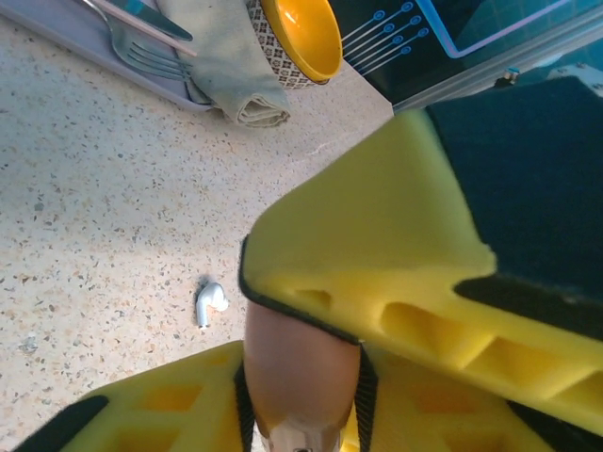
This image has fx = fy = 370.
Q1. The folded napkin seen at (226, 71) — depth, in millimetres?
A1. It's about 310mm away.

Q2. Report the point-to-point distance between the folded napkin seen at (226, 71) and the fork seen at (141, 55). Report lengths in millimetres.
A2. roughly 69mm

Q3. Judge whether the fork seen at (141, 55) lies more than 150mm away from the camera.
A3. yes

